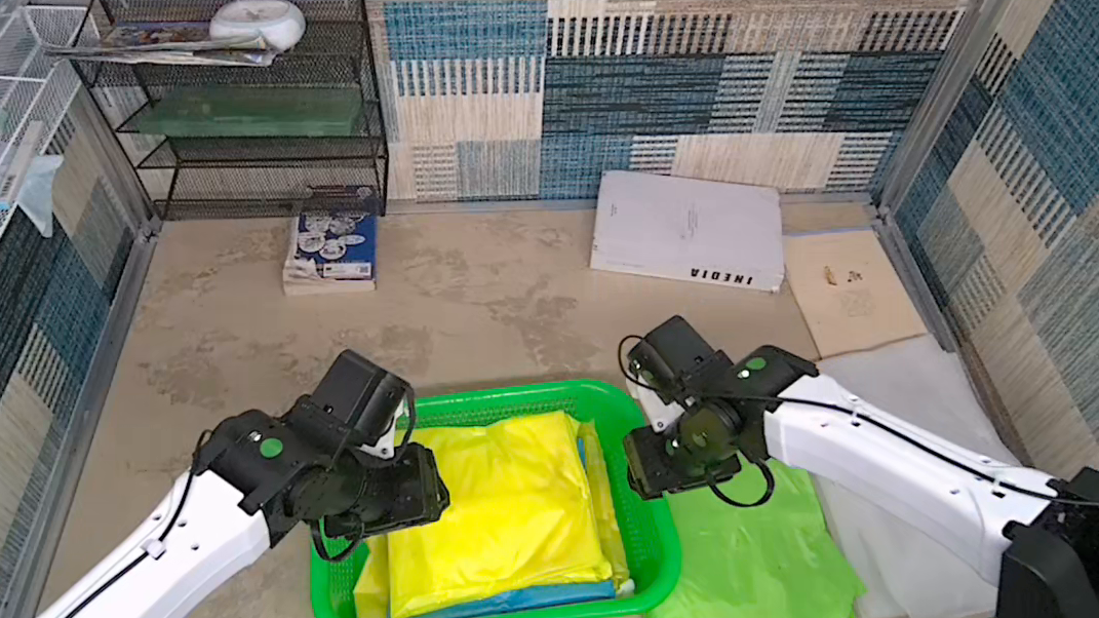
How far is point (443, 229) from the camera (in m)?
1.21
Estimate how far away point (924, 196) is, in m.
1.18
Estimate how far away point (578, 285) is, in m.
1.14
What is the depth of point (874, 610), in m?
0.83
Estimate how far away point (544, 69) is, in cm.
109.2
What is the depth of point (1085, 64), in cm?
85.4
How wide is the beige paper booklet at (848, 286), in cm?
16.4
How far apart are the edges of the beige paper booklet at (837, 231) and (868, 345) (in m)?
0.19
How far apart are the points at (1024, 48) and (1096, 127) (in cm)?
16.4
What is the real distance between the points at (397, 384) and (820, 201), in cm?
92.1
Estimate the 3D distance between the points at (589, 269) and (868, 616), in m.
0.55
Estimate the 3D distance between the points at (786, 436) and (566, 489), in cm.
33.0
